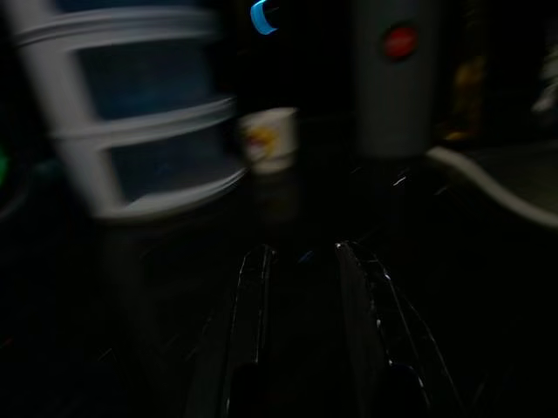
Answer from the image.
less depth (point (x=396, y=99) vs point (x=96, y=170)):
Point (x=96, y=170).
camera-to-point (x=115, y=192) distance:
39.7 centimeters.
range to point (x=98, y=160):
38.1 centimeters.
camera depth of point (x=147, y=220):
40.8 centimeters.
